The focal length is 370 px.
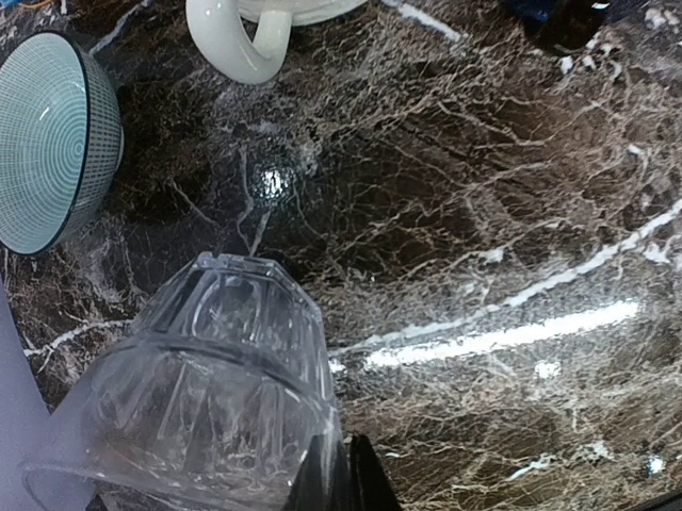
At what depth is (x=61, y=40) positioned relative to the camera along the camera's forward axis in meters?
0.11

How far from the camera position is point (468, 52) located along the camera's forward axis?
5.53 inches

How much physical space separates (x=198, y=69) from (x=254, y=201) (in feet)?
0.25

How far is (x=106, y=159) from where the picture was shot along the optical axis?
5.35 inches

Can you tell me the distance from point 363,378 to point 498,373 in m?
0.07

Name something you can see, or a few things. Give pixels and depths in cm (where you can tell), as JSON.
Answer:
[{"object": "pale greenish bowl", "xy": [49, 138], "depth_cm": 15.8}, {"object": "clear glass tumbler", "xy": [203, 395]}]

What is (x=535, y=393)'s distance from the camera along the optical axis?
0.16 m

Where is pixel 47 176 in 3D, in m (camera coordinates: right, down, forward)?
(-0.163, -0.046, 0.162)

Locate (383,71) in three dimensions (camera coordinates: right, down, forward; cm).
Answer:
(2.3, -8.3, 14.9)

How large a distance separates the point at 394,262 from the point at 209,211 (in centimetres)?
9.4

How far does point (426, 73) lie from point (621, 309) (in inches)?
6.04

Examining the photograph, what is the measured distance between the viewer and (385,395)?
178 mm

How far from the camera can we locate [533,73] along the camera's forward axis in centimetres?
13.6

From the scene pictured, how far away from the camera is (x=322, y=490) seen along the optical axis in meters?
0.07

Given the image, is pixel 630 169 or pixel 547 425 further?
pixel 547 425

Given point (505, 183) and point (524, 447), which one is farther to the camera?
point (524, 447)

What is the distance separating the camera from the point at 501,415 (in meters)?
0.17
